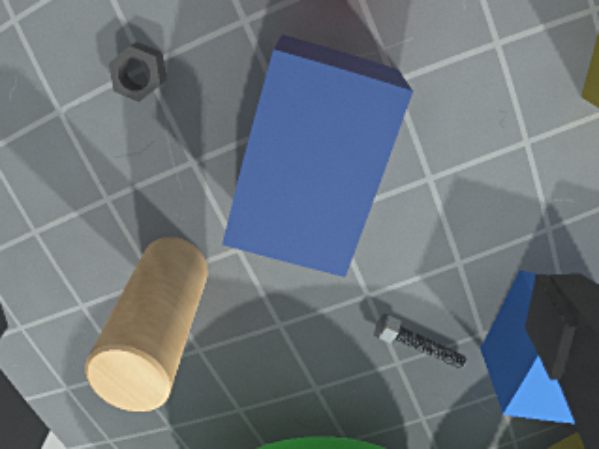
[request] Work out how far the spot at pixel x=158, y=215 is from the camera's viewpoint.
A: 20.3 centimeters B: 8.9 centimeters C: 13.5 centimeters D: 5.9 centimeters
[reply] A
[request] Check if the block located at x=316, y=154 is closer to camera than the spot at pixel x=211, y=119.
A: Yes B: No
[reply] A
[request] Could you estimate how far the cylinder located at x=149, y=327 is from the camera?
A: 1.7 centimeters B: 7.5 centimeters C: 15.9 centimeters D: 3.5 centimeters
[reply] C
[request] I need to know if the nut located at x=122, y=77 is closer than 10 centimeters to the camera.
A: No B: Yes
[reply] A
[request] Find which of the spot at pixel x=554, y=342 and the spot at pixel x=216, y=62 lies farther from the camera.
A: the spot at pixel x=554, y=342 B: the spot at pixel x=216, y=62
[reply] B
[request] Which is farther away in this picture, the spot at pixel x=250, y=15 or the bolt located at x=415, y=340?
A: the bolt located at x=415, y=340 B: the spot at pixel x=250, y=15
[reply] A
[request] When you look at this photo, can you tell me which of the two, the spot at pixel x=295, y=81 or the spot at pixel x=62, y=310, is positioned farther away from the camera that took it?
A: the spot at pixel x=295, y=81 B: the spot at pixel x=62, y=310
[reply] B
